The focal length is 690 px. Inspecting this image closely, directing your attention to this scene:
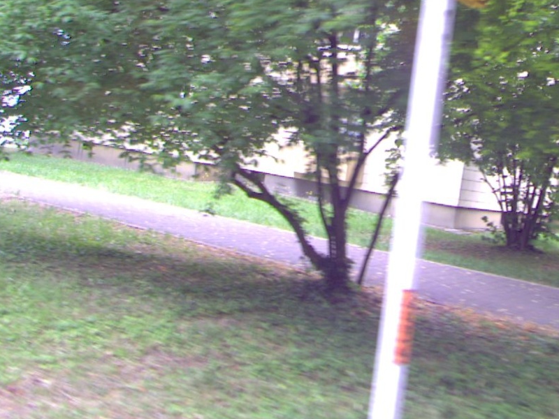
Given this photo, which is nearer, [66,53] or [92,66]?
[92,66]

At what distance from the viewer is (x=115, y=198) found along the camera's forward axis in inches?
603

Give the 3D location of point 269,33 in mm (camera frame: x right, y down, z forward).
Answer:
(-49, -1012, 4188)

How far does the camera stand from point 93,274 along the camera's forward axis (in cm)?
725

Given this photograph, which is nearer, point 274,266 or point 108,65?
point 108,65

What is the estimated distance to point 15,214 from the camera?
11.1 meters

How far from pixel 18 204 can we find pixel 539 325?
8903 millimetres

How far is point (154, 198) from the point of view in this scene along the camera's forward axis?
1582 centimetres

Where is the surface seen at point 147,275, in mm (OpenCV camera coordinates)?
(-1330, 657, 7538)

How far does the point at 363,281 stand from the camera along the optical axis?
740 cm

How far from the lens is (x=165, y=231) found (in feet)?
35.5

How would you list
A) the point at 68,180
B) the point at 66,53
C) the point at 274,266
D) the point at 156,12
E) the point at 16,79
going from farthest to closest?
the point at 68,180 > the point at 274,266 > the point at 16,79 > the point at 66,53 > the point at 156,12

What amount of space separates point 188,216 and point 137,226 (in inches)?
88.3

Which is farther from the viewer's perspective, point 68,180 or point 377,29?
point 68,180

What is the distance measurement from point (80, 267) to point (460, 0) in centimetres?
599

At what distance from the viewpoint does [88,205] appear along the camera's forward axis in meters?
13.4

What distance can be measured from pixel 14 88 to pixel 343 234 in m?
3.31

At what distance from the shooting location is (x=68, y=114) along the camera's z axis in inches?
250

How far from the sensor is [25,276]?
6892 millimetres

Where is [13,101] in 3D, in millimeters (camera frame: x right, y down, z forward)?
(-2391, -962, 6845)

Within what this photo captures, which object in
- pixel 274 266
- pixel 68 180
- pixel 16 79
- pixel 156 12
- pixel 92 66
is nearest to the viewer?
pixel 156 12

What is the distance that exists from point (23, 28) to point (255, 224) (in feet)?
25.6

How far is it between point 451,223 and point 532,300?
9866 mm
